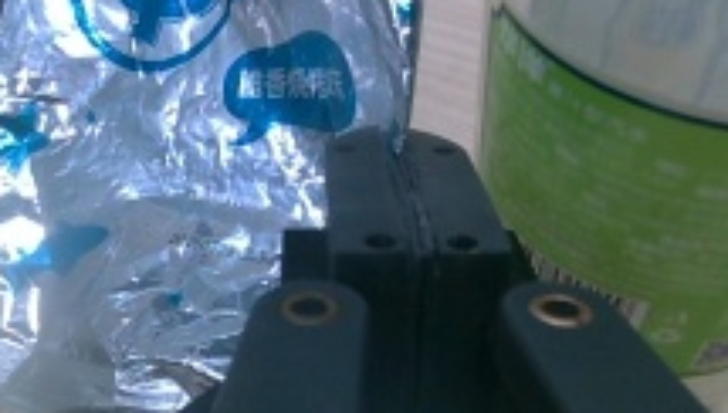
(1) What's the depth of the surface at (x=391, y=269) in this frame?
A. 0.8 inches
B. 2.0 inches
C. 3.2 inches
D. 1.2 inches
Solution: C.
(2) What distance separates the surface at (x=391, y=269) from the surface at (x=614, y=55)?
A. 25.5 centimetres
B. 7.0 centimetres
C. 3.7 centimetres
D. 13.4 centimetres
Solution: C.
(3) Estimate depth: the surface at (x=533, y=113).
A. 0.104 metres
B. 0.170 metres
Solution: A.
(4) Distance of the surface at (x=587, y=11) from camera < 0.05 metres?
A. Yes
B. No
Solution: B.
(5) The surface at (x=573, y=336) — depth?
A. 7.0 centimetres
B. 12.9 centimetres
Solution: A.
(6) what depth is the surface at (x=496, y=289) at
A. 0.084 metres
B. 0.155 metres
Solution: A.
